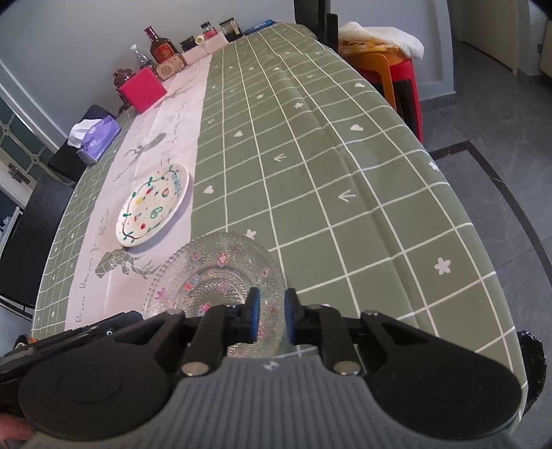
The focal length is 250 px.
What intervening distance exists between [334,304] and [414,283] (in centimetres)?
6.4

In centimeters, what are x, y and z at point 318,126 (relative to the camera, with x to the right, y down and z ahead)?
(5.9, -13.4, 30.5)

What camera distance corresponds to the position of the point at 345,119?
0.296 metres

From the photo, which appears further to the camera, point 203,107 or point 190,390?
point 203,107

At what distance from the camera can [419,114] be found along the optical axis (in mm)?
921

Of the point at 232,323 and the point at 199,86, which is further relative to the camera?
the point at 199,86

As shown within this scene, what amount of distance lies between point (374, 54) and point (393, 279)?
34.73 inches

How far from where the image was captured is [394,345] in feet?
0.204

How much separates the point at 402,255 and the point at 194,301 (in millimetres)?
179

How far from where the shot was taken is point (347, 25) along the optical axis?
74.2 centimetres

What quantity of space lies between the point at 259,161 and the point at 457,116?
58.89 inches

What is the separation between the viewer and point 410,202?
20.3 cm

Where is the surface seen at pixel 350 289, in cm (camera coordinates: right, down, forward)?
(6.0, 4.4, 18.9)

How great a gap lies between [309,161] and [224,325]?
0.229 meters

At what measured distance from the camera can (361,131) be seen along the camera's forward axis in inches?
10.80

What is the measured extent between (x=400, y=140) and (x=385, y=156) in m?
0.032

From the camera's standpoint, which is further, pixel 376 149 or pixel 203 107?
pixel 203 107

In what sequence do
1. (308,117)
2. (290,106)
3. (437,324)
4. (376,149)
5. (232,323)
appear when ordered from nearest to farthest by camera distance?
(232,323) → (437,324) → (376,149) → (308,117) → (290,106)

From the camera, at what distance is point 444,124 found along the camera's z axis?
1131 mm

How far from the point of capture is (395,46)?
0.659m

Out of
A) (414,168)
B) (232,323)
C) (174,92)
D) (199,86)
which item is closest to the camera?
(232,323)

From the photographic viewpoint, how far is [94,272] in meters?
0.346

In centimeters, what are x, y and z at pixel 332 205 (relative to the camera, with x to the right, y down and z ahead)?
(5.6, -2.5, 23.5)
